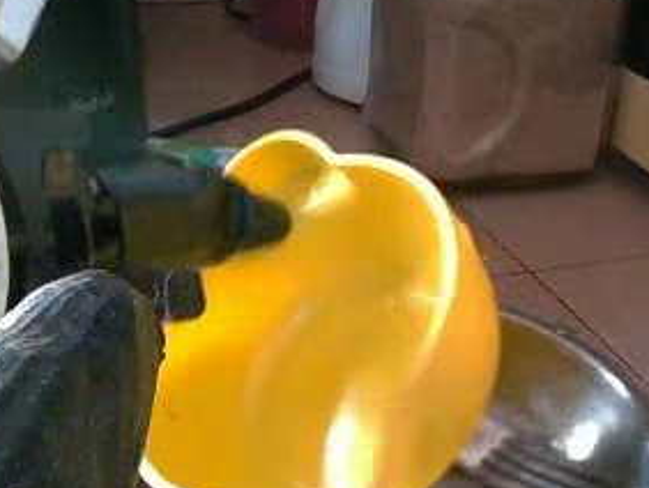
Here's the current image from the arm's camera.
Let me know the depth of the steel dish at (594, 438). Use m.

0.279 m.

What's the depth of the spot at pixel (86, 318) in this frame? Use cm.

8.7 cm.

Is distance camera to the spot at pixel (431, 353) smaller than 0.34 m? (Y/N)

Y.

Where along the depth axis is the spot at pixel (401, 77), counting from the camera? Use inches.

19.1 in.

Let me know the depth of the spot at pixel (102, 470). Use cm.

8.3 cm.

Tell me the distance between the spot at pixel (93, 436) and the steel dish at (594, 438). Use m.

0.228 m.

